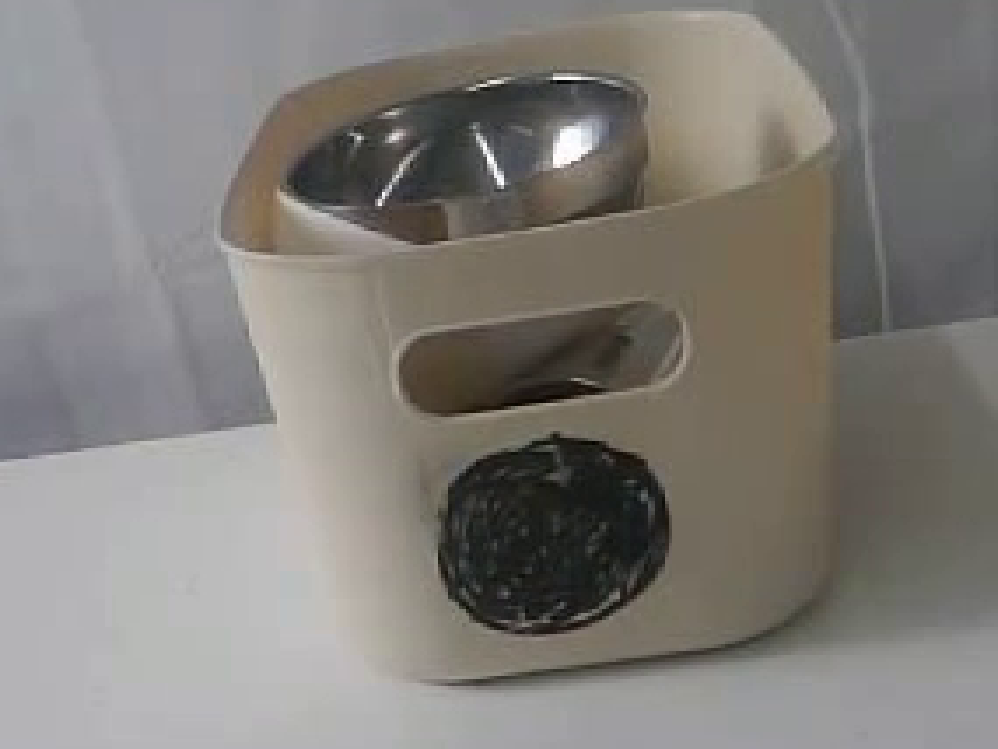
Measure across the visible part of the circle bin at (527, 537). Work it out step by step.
Physical size ≈ 15.5 cm
Edge pixels: (276, 403), (827, 303)
Size in pixels = √((827 - 276)² + (403 - 303)²) = 560 px
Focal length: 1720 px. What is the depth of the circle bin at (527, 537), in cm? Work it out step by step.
Depth = focal length · physical size / size in pixels = 1720 · 15.5 / 560 = 47.6 cm
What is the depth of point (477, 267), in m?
0.44
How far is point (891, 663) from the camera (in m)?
0.50
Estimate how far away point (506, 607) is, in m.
0.50
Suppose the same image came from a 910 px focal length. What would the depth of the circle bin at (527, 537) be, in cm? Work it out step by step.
Depth = focal length · physical size / size in pixels = 910 · 15.5 / 560 = 25.2 cm
